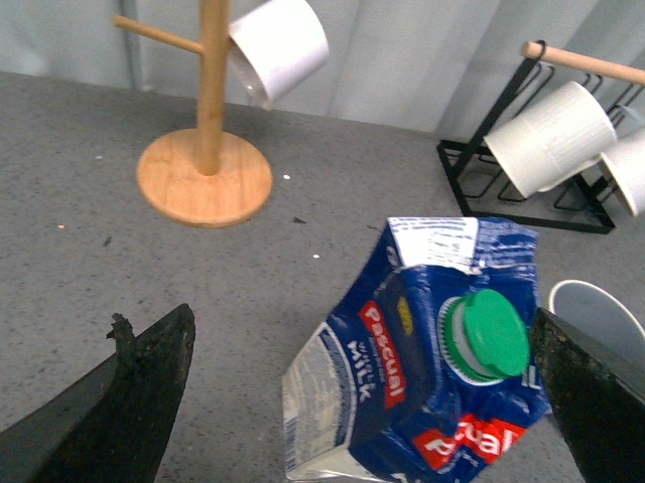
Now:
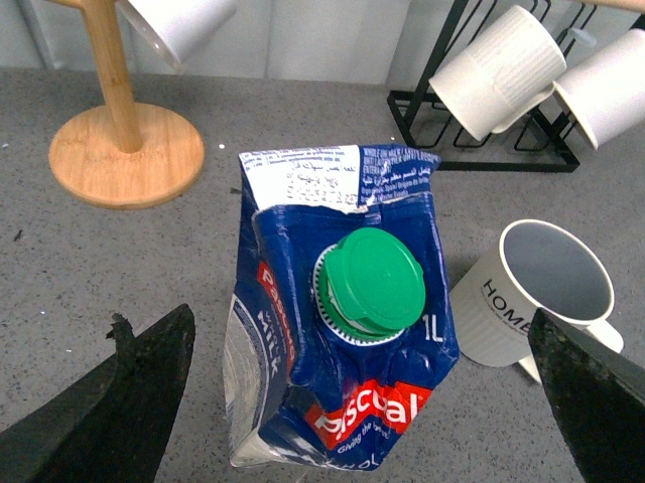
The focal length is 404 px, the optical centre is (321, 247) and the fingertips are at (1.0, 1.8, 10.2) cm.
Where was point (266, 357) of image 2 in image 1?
[353, 382]
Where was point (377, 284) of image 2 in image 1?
[498, 337]
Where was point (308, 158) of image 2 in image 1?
[441, 226]
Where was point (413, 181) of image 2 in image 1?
[519, 252]
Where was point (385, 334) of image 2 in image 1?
[499, 378]
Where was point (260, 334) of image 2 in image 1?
[347, 361]
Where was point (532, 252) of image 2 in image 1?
[576, 310]
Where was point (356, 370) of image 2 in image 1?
[464, 405]
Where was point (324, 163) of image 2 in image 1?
[451, 231]
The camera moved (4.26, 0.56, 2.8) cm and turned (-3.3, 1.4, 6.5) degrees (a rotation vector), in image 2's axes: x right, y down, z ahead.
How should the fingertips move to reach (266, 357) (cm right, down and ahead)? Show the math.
In image 1: (353, 382)
Lens distortion: small
With the camera's turn undone = (353, 382) rotated by (3.3, -1.4, -6.5) degrees = (356, 353)
Shift in x = 356 - 266 = 90 px
Pixels from centre = 356 - 321 = 35 px
Depth = (focal length × move right - pixels from centre × move ahead) / shift = (404 × 4.26 - 35 × 2.8) / 90 = (1721.04 - 98) / 90 = 1623.04 / 90 = 18.0 cm
Right of the camera = (x - centre x) × depth / focal length = (266 - 321) × 18.0 / 404 = -2.5 cm
Down from the camera = (y - centre y) × depth / focal length = (357 - 247) × 18.0 / 404 = 4.9 cm
Offset = (right, down, depth) - fingertips = (-2.5, 4.9, 18.0) - (1.0, 1.8, 10.2) = (-3.5, 3.1, 7.8) cm
Would closing now pinch that exact spot? no
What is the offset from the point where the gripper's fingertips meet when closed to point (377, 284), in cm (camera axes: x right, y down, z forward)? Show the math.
In image 1: (498, 337)
Lens distortion: small
With the camera's turn undone = (498, 337) rotated by (3.3, -1.4, -6.5) degrees = (492, 293)
Shift in x = 492 - 377 = 115 px
Pixels from centre = 492 - 321 = 171 px
Depth = (focal length × move right - pixels from centre × move ahead) / shift = (404 × 4.26 - 171 × 2.8) / 115 = (1721.04 - 478.8) / 115 = 1242.24 / 115 = 10.8 cm
Right of the camera = (x - centre x) × depth / focal length = (377 - 321) × 10.8 / 404 = 1.5 cm
Down from the camera = (y - centre y) × depth / focal length = (284 - 247) × 10.8 / 404 = 1.0 cm
Offset = (right, down, depth) - fingertips = (1.5, 1.0, 10.8) - (1.0, 1.8, 10.2) = (0.5, -0.8, 0.6) cm
Would closing now pinch that exact spot? maybe
